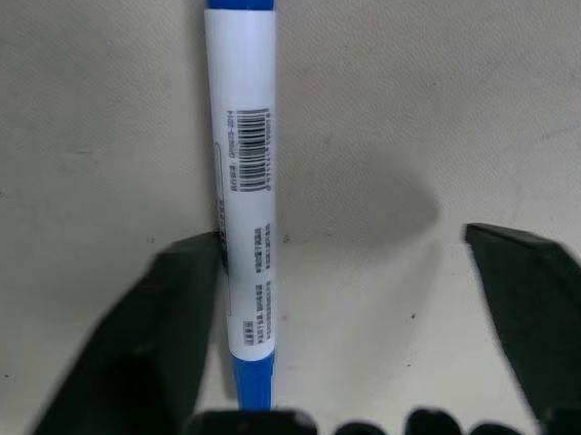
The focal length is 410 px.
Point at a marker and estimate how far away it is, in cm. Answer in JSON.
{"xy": [239, 14], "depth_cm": 8.1}
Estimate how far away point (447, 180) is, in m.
0.12
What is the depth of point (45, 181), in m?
0.10
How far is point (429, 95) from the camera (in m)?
0.10
